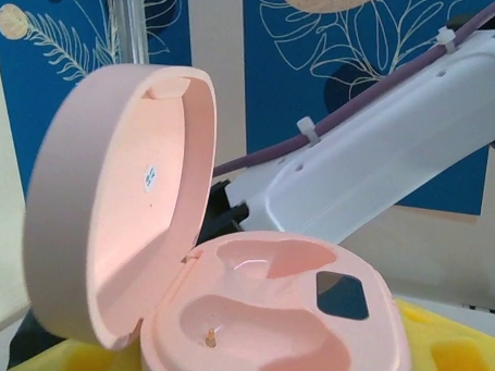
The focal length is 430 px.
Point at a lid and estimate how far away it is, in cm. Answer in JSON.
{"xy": [116, 198], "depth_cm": 6.9}
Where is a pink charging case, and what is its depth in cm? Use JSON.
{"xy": [264, 329], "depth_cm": 6.6}
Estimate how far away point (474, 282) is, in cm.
72.1
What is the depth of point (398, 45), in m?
0.67
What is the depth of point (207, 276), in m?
0.08
